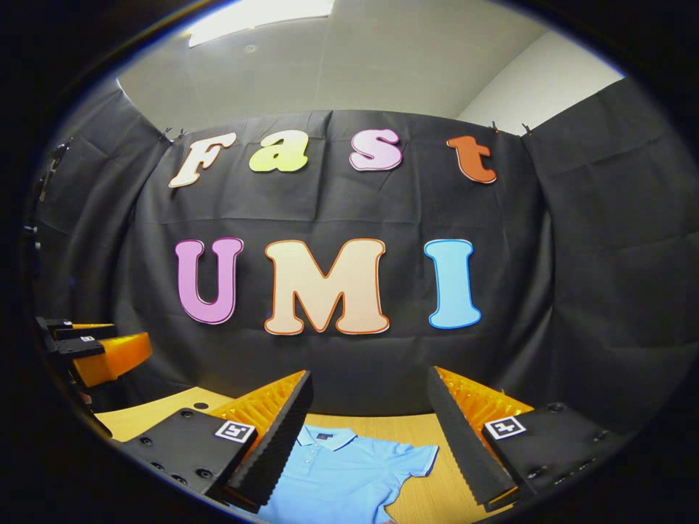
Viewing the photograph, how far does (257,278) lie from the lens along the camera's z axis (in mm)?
658

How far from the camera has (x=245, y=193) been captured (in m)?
0.709

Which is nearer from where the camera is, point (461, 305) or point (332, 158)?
point (461, 305)

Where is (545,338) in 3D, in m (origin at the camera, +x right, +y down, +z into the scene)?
(0.718, 0.319, 0.585)

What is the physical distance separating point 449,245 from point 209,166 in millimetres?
931

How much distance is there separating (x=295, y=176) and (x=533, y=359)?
44.60 inches

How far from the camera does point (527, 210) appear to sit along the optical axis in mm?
719

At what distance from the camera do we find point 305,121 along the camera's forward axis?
0.829 metres

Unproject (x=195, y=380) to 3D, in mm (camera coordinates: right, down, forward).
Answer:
(-552, 453, 571)

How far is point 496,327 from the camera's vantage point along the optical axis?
60.0 centimetres

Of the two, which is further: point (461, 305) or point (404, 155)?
point (404, 155)

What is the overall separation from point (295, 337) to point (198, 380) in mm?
443

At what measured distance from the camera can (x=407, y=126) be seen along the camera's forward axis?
847mm

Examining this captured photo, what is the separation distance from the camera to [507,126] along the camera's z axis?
1.288 m

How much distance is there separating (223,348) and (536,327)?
107.6 centimetres

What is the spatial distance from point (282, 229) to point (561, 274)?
1021mm

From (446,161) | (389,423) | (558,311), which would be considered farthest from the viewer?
(446,161)

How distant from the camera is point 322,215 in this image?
2.351 feet

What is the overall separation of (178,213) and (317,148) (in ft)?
1.882

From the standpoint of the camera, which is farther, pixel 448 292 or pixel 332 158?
pixel 332 158

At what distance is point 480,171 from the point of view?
78.6cm

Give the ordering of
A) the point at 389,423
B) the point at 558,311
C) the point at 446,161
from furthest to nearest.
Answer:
the point at 446,161
the point at 558,311
the point at 389,423

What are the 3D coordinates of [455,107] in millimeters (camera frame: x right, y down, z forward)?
(1320, -2357, 2177)
